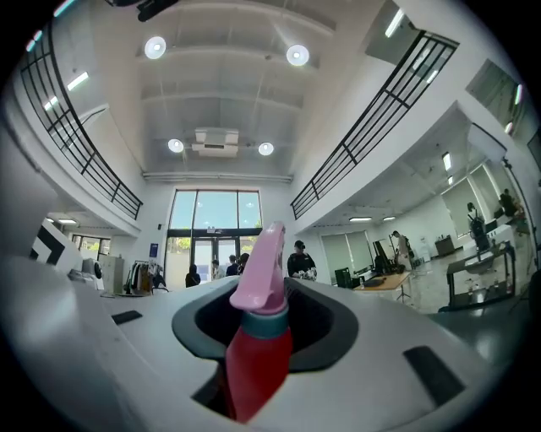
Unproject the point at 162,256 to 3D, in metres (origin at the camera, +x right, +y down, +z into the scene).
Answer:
(-2.934, 1.168, 2.839)

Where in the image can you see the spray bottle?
[259,337]

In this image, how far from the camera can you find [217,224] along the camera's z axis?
3791 millimetres

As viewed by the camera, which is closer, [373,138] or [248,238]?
[373,138]

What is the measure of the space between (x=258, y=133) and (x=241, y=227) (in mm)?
3077

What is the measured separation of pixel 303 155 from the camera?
3.69 m

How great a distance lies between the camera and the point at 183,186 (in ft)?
12.50

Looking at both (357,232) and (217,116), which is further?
(357,232)

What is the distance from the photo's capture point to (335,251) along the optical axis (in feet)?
13.66

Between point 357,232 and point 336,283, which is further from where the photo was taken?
point 357,232

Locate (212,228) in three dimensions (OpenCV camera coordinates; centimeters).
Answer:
(-170.5, 40.5, 369.5)

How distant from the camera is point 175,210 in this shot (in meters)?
3.59

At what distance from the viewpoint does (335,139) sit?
2.40m

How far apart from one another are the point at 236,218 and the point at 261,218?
81.9cm

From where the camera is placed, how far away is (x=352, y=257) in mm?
4230

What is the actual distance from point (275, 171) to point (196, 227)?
341.4cm

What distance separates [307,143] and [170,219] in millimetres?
4754

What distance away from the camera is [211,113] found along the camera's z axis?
287.1cm
